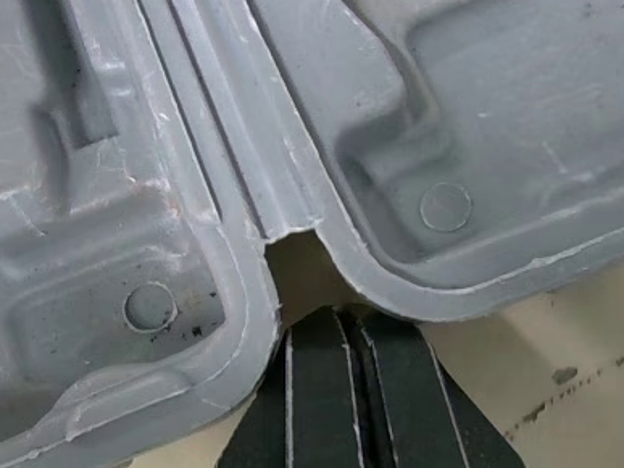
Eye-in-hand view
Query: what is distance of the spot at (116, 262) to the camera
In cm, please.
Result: That's 10.5 cm.
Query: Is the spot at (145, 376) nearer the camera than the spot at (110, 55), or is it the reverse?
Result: The spot at (145, 376) is in front.
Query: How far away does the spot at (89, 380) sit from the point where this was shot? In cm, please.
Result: 7.7 cm or so.
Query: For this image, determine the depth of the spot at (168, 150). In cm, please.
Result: 8.8 cm, roughly.
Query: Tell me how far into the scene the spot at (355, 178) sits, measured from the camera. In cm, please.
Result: 9.8 cm, roughly.
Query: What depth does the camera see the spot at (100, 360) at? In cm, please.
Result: The camera is 10.0 cm from the spot at (100, 360).
